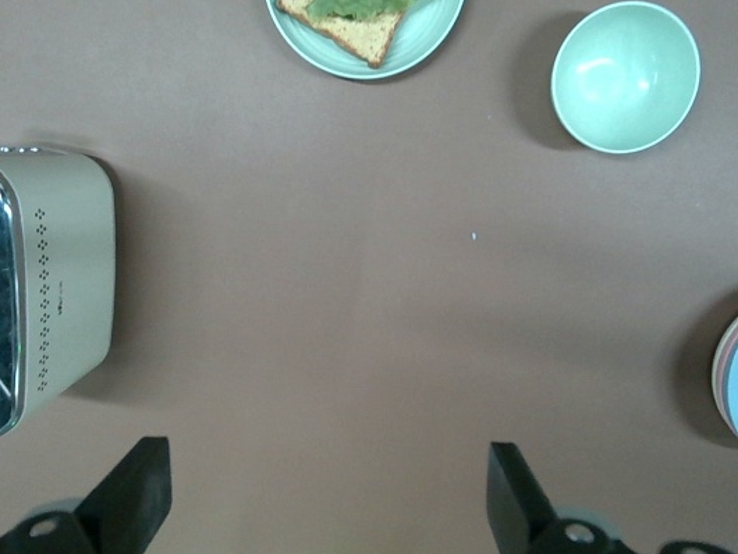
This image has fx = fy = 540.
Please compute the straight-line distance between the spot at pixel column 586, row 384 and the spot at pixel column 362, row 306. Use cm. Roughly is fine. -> approximately 27 cm
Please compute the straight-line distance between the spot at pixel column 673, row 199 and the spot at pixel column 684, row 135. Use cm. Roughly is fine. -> approximately 7 cm
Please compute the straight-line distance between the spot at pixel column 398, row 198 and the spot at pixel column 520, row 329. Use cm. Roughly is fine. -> approximately 20 cm
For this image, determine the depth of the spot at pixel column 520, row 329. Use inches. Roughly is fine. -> approximately 24 in
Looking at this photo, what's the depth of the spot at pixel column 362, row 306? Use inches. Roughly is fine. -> approximately 24 in
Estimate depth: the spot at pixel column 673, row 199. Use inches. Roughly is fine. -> approximately 22 in
